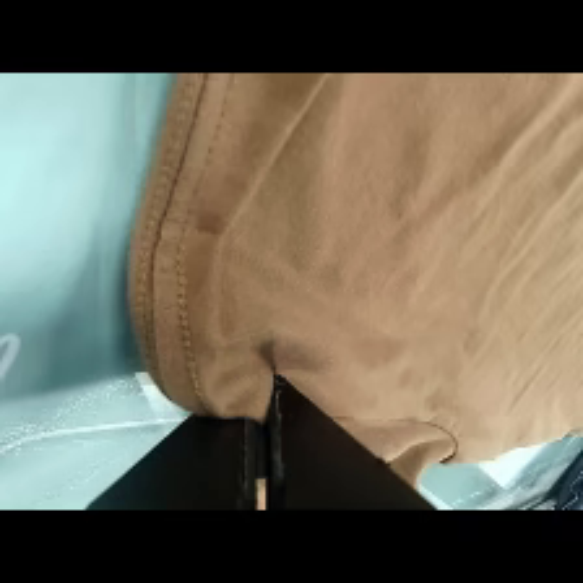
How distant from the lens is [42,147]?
0.100 m
